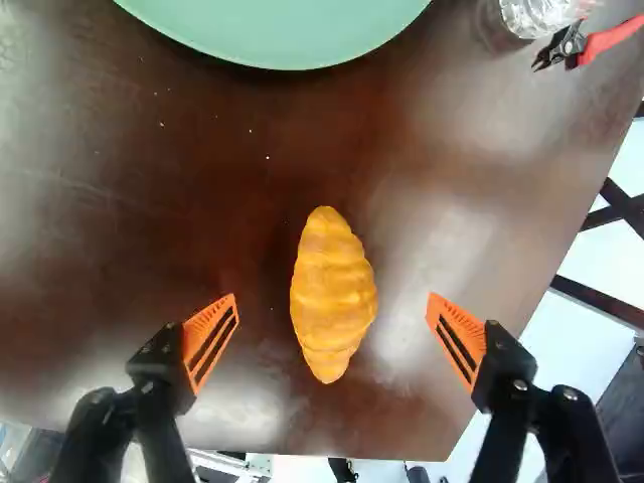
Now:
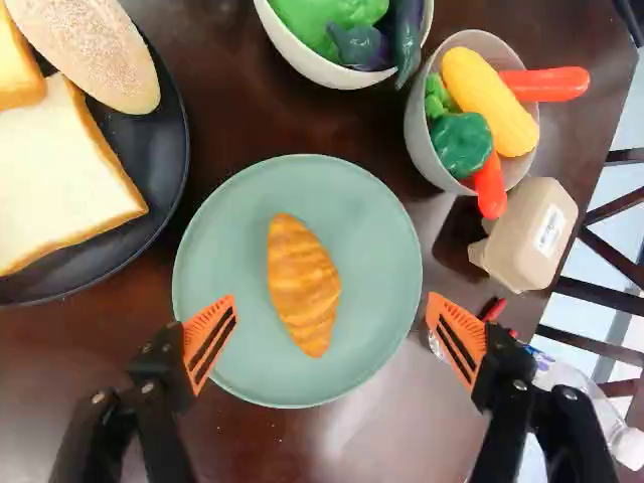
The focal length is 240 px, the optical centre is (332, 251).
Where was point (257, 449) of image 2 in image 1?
[233, 170]
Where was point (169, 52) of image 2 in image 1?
out of view
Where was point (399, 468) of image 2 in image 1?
[463, 232]
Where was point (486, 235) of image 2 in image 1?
out of view
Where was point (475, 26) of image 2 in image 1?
out of view
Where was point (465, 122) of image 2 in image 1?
out of view
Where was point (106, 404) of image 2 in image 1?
on the gripper
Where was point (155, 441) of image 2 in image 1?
on the gripper
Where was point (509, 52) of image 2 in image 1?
out of view
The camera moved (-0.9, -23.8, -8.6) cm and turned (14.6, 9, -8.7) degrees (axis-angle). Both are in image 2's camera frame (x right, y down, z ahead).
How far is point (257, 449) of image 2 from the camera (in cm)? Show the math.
Same point in image 1: (233, 170)
Lens distortion: small
Corrected for the turn = (233, 170) rotated by (-14.6, -9, 8.7) degrees = (203, 214)
Shift in y = 214 - 449 = -235 px
Pixels from centre = 214 - 251 = -37 px
Depth = (focal length · move down - pixels from centre · move ahead) / shift = (240 · (-23.8) - (-37) · (-8.6)) / (-235) = (-5712 - 318.2) / (-235) = -6030.2 / (-235) = 25.7 cm
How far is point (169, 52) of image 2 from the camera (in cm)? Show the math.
Same point in image 1: out of view, so can't triangulate
Depth ≈ 21.0 cm
